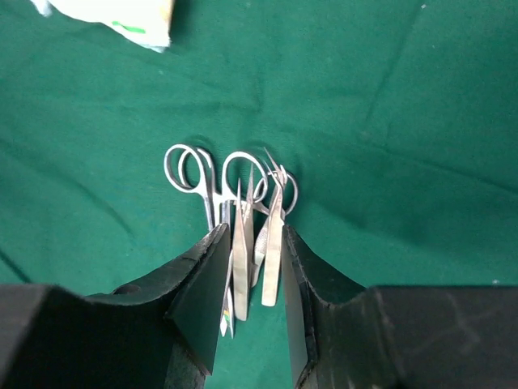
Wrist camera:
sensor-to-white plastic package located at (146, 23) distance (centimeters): 14.7
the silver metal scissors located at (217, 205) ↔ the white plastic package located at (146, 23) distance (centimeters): 10.2
